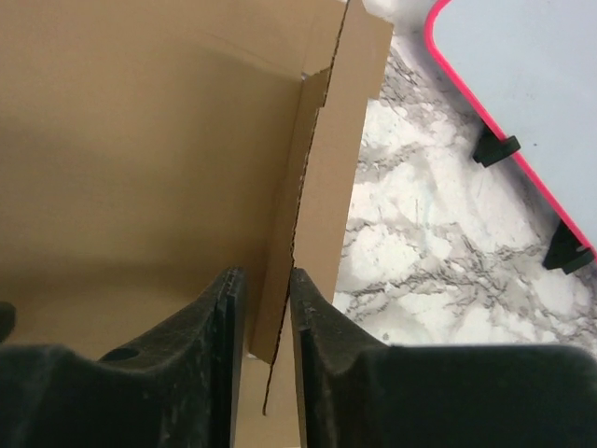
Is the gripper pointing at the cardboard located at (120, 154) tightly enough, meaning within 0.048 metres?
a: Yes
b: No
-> b
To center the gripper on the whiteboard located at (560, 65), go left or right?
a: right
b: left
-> a
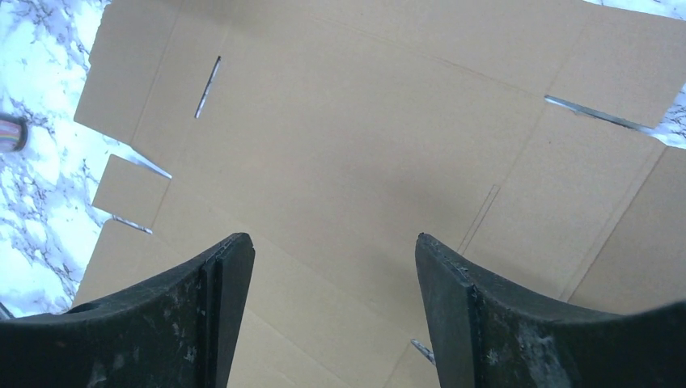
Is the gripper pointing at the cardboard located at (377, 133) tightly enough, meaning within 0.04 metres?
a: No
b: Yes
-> a
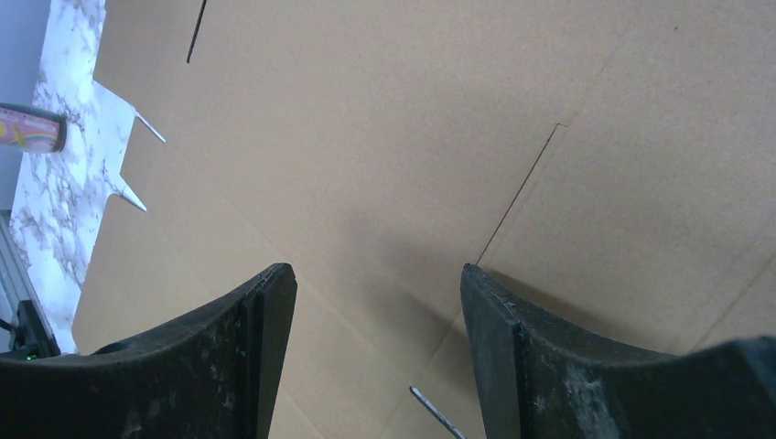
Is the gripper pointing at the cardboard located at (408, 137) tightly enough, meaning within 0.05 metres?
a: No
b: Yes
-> b
